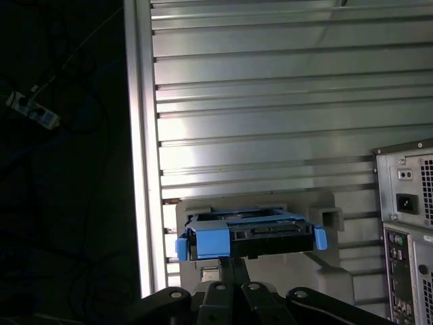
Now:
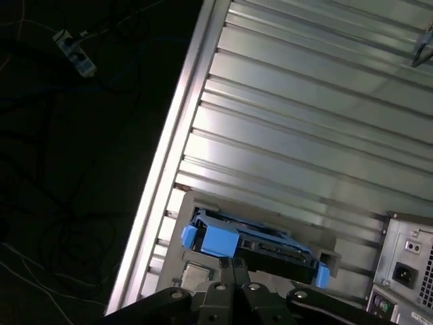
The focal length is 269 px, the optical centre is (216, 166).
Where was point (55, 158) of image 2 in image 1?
[53, 215]
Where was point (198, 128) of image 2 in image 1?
[165, 140]
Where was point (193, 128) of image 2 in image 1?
[160, 142]
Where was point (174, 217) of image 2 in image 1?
[174, 231]
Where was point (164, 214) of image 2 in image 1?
[164, 233]
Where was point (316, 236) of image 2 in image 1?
[314, 198]
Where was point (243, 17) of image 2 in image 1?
[168, 19]
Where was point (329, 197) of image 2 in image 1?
[313, 157]
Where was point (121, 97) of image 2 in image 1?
[93, 134]
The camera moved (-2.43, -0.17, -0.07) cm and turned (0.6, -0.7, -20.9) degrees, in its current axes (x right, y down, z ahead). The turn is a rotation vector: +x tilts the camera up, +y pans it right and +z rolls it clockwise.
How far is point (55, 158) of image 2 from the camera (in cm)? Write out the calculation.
Same point in image 1: (53, 215)
Lens distortion: small
Corrected for the turn = (53, 215) rotated by (-0.6, 0.7, 20.9) degrees = (50, 157)
Disparity in x = 50 - 55 = -5 px, too small to triangulate
Depth ≈ 117.2 cm
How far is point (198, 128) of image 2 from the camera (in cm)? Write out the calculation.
Same point in image 1: (165, 140)
Lens distortion: small
Corrected for the turn = (165, 140) rotated by (-0.6, 0.7, 20.9) degrees = (180, 127)
Disparity in x = 180 - 198 = -18 px
Pixels from centre = 180 - 216 = -36 px
Depth = (focal length * move right - pixels from centre * move ahead) / disparity = (269 * (-2.43) - (-36) * (-0.07)) / (-18) = (-653.67 - 2.52) / (-18) = -656.19 / (-18) = 36.5 cm
